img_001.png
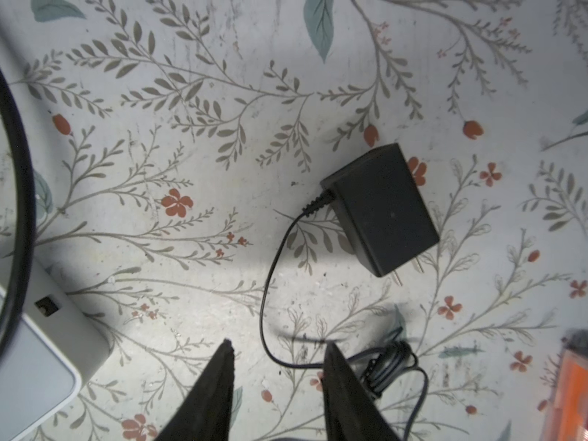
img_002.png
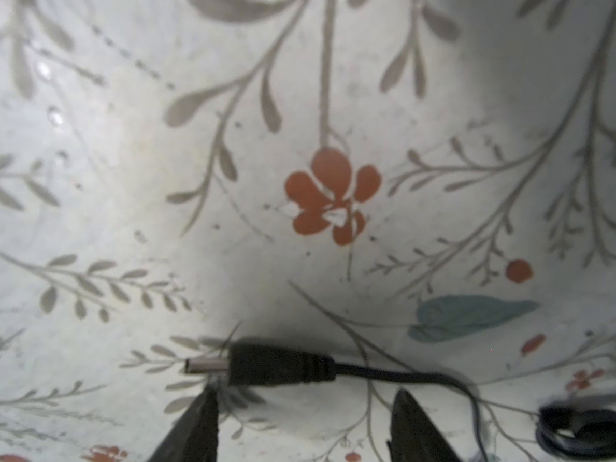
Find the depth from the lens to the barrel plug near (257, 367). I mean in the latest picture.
It's about 8.6 centimeters away.

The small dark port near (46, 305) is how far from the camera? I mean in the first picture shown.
Roughly 11.5 centimeters.

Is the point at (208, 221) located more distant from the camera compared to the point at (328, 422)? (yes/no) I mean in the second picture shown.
no

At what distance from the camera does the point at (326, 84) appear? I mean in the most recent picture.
Close to 5.2 centimeters.

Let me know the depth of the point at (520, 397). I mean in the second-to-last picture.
It's roughly 17.1 centimeters from the lens.

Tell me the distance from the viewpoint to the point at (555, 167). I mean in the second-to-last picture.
15.0 centimeters.

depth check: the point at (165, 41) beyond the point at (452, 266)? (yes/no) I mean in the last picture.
no

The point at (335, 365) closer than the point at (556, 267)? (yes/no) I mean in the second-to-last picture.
yes

